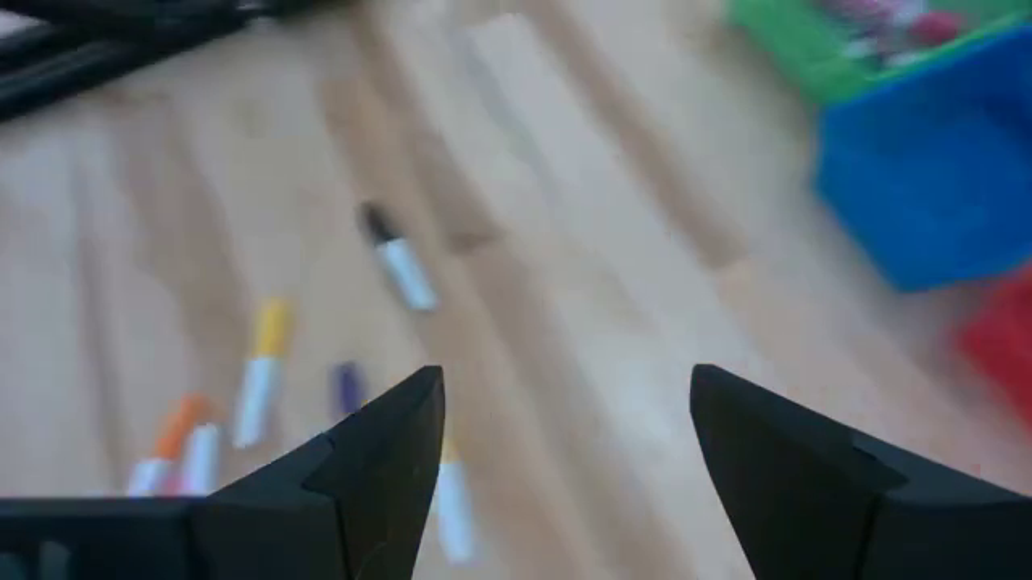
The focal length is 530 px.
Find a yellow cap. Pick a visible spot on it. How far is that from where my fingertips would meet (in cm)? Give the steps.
Where the fingertips would meet: at (569, 382), depth ≈ 10.9 cm
Yellow cap: at (274, 319), depth ≈ 32.4 cm
Ahead = object depth - fingertip depth = 32.4 - 10.9 = 21.5 cm
Right of the fingertips ≈ -16.1 cm
Down from the fingertips ≈ -0.2 cm
Distance = √(ahead² + right² + down²) = √(21.5² + (-16.1)² + (-0.2)²) = 26.9 cm
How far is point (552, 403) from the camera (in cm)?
29.5
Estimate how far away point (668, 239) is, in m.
0.329
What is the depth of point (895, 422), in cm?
27.5
